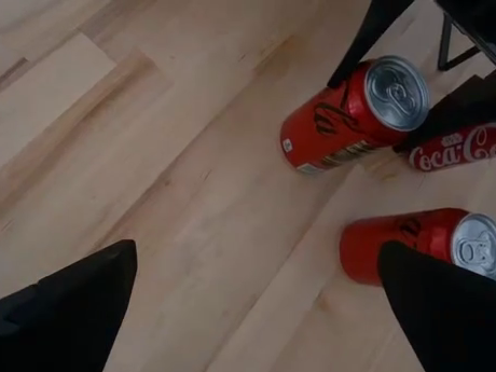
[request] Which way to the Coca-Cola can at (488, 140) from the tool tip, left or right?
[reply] right
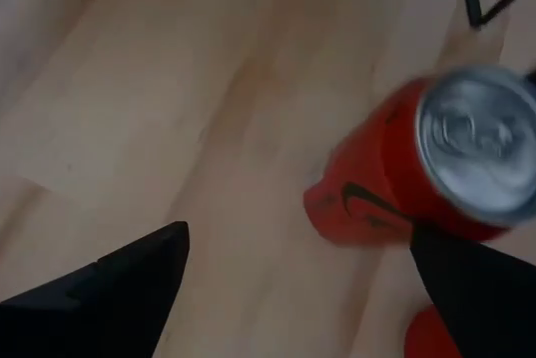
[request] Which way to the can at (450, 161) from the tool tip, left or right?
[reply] right
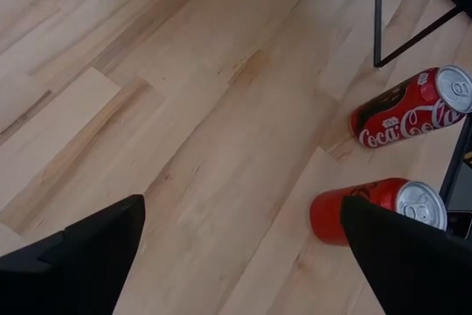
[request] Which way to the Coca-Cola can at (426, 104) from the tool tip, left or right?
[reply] right
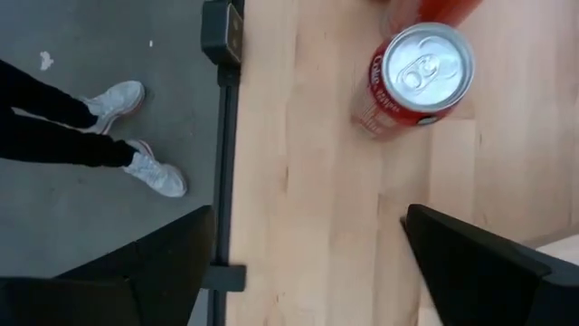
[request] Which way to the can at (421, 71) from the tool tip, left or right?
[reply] right
